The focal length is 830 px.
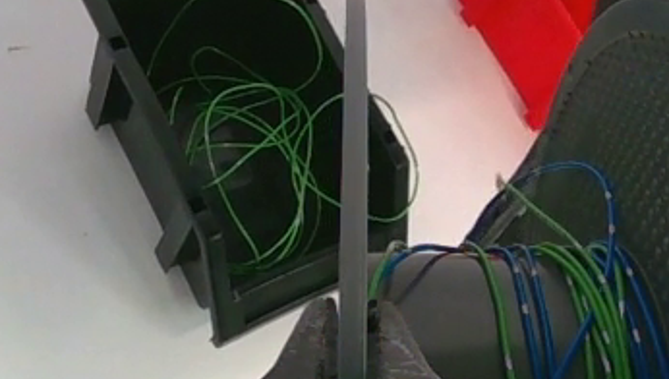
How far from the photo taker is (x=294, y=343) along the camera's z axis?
119 millimetres

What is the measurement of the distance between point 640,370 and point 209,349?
0.30m

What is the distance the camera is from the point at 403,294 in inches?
7.25

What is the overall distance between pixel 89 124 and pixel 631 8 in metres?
0.35

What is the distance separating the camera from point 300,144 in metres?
0.47

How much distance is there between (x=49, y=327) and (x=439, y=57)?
0.32 metres

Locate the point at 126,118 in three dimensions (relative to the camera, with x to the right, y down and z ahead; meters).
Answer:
(-0.110, -0.037, 0.448)

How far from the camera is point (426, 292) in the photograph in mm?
184

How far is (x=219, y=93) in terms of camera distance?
496mm

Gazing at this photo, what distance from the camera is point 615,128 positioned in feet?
0.63

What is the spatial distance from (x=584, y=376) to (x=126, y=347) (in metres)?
0.30

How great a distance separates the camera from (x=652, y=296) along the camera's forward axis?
0.548ft

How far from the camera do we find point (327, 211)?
0.47 meters

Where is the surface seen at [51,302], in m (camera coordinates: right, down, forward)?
(-0.141, 0.057, 0.419)

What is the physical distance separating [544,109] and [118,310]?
1.040 ft

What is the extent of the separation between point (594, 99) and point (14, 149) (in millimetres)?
334

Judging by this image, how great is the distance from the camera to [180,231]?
15.70 inches

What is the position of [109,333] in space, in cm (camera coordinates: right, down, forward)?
(-11.4, 7.3, 42.2)
